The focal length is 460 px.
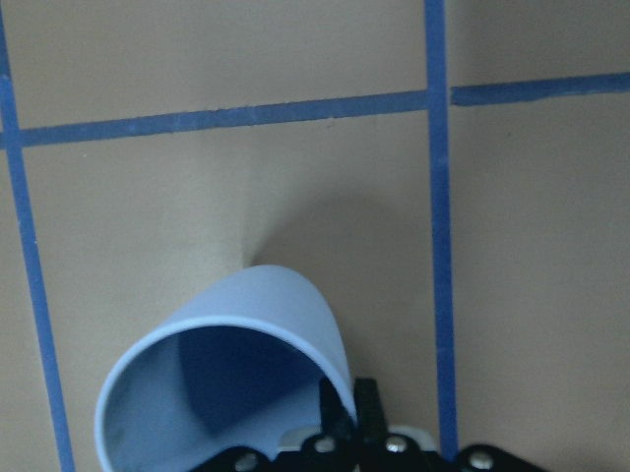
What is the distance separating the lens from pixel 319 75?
25.4cm

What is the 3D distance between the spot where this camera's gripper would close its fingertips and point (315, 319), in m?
0.04

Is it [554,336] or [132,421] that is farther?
[554,336]

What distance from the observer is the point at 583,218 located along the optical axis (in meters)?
0.25

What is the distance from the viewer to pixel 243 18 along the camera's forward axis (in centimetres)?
25.2

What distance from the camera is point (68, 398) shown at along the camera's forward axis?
0.29 meters

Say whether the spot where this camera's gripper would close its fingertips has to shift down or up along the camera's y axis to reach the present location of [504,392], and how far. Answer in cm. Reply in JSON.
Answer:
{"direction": "down", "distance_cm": 3.4}

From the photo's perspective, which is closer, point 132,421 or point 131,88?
point 132,421

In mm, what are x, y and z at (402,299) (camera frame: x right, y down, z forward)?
(48, 37, 265)

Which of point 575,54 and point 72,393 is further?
point 72,393

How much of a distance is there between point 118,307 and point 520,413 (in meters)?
0.25

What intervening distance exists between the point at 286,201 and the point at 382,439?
0.17 m

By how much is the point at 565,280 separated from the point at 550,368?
5.2cm

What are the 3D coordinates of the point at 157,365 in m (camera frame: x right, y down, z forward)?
(-0.066, 0.053, 0.185)

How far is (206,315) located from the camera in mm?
150

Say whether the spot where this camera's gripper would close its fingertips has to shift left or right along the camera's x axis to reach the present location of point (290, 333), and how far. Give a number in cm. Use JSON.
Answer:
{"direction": "left", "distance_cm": 2.1}

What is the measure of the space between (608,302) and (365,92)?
7.10 inches

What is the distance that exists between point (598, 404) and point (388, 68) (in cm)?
22.8

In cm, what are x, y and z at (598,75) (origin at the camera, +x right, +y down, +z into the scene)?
(14.8, -8.5, 24.0)

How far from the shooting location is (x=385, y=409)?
0.901 feet

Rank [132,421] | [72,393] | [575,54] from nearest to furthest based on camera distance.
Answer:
1. [132,421]
2. [575,54]
3. [72,393]

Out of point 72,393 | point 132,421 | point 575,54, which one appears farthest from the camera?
point 72,393

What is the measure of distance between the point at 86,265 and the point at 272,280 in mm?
143

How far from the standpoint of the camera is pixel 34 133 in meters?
0.27

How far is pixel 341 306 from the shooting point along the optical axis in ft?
0.88

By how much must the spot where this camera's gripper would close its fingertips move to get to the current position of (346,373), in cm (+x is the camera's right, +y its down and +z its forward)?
(-0.2, -0.8, 0.7)

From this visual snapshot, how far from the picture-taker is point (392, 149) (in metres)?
0.26
